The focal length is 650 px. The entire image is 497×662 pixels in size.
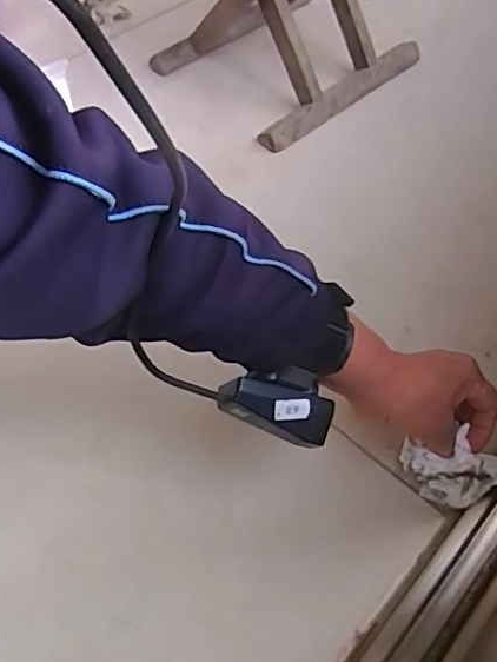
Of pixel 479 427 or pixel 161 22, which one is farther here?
pixel 161 22

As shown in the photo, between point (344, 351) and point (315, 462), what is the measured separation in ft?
0.504

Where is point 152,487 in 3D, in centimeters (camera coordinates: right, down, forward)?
(-7.4, 12.0, 51.1)

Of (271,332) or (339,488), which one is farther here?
(339,488)

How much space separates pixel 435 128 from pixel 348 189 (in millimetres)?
157

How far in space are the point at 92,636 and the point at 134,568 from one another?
50 millimetres

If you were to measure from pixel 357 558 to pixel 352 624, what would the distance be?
4.6cm

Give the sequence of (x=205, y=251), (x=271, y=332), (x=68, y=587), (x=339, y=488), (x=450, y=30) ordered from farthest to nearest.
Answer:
(x=450, y=30)
(x=339, y=488)
(x=68, y=587)
(x=271, y=332)
(x=205, y=251)

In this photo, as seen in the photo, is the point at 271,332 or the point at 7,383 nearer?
the point at 271,332

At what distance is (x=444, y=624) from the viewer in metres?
0.468

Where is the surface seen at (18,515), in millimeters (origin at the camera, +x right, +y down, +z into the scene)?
(-169, 135, 493)

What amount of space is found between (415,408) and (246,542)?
6.48 inches

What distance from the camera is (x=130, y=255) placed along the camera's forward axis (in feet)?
0.950

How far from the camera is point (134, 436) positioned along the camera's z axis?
21.03 inches

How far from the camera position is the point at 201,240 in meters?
0.324

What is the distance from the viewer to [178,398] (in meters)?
0.552

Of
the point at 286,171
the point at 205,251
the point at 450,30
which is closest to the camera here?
the point at 205,251

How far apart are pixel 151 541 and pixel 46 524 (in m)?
0.078

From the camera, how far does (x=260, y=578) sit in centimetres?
48.2

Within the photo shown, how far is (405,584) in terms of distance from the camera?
1.586 feet

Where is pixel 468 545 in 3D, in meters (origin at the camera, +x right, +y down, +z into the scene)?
(0.166, 0.162, 0.500)

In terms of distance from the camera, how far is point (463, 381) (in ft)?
1.532

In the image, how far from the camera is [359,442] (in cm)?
53.9
